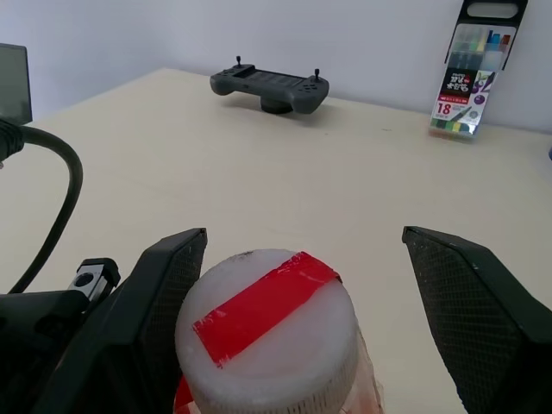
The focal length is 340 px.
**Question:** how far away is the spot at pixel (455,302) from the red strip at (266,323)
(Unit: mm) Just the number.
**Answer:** 42

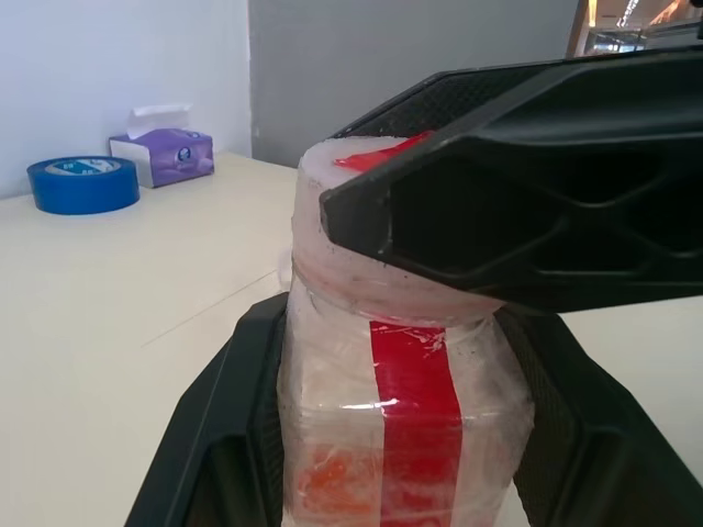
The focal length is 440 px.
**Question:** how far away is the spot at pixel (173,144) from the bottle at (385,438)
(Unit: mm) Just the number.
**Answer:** 641

